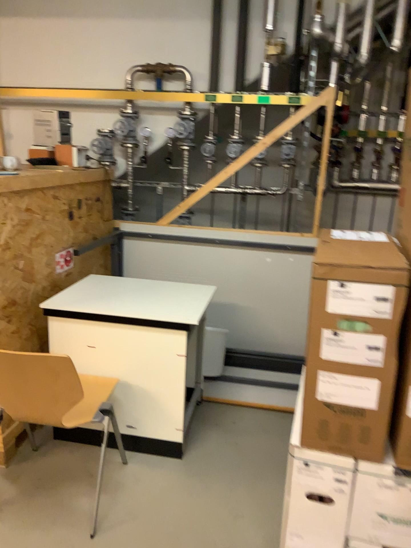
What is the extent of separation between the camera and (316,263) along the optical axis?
1.41 m

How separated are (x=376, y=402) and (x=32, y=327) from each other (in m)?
1.72

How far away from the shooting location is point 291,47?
3.65m

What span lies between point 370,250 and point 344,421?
1.84ft

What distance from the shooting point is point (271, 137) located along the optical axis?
3.05 m

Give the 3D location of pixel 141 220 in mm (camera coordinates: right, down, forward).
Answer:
(-516, -387, 3711)

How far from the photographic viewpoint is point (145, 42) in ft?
12.2

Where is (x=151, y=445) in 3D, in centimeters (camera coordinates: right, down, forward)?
(-27, 89, 230)

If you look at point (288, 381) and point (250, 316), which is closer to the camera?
point (288, 381)

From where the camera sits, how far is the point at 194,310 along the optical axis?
228cm

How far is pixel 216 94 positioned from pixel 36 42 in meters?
1.65

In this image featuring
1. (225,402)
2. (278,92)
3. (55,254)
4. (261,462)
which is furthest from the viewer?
(278,92)

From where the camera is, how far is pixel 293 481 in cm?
154

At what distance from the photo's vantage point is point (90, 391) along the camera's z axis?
207 cm

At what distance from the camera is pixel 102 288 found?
2531 millimetres

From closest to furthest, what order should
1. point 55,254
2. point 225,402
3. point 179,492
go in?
1. point 179,492
2. point 55,254
3. point 225,402

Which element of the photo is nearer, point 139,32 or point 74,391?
point 74,391

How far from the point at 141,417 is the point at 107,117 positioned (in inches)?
105

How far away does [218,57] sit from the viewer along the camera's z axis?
3.59 m

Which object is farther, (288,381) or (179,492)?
(288,381)

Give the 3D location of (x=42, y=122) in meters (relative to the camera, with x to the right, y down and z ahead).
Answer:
(-1.42, -1.28, 3.99)

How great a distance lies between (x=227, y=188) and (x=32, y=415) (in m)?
2.55

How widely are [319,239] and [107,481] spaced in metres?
1.50
